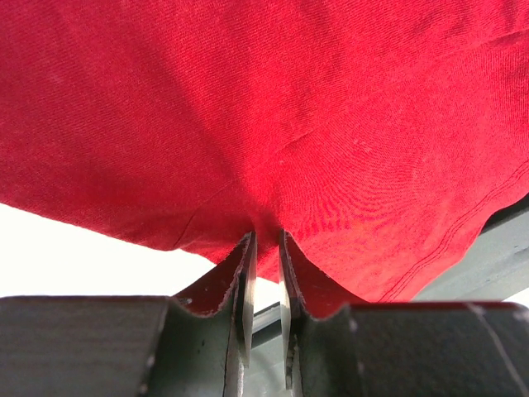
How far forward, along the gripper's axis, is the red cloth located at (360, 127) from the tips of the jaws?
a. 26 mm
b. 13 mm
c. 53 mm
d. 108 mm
a.

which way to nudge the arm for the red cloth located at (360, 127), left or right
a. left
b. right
b.

